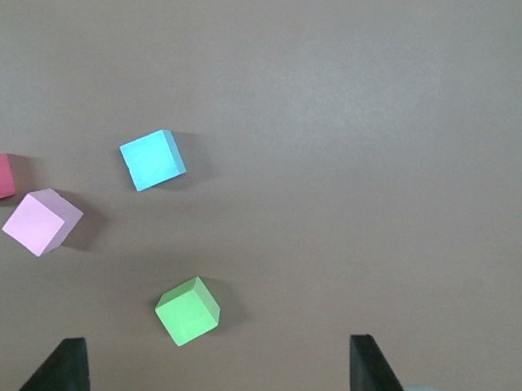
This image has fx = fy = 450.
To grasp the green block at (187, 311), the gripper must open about 7.5 cm.
